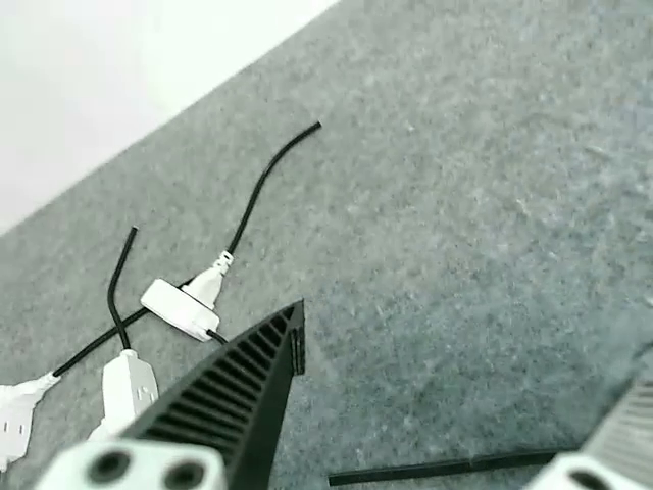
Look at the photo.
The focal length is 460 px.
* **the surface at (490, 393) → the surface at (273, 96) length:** 29.2 centimeters
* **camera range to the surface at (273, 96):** 39.4 centimeters
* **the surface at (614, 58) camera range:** 26.4 centimeters
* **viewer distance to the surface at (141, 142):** 45.4 centimeters
